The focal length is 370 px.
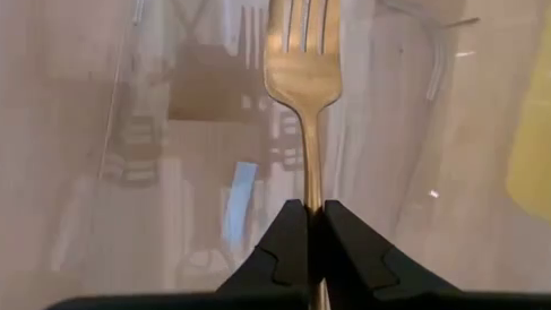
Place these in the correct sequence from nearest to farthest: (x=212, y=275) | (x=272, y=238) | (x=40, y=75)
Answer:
(x=272, y=238) → (x=40, y=75) → (x=212, y=275)

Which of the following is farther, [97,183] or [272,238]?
[97,183]

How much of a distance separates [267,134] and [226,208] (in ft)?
0.131

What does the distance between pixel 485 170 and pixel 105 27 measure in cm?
19.7

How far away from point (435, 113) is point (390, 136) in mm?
26

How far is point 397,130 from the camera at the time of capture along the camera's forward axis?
18.3 cm

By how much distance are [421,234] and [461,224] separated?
0.024 m

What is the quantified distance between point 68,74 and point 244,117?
0.246ft

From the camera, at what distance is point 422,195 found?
0.629 ft

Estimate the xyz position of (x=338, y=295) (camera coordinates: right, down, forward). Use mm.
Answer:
(14, 31, 79)

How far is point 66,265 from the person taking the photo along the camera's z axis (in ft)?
0.534

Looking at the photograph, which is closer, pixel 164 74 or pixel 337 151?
pixel 164 74

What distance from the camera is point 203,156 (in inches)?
6.57

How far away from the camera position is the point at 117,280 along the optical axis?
0.168 meters

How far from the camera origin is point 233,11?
0.524ft

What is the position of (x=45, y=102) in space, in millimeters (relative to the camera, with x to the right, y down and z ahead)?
(-95, -22, 152)

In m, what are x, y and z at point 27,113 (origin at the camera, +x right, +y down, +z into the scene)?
(-0.102, -0.017, 0.151)

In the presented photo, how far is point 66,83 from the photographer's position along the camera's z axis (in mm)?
152

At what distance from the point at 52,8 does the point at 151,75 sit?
4.5cm

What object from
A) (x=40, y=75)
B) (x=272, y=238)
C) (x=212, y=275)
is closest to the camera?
(x=272, y=238)

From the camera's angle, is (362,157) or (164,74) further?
(362,157)

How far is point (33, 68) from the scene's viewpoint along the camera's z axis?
0.488 feet

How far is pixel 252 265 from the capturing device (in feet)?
0.223
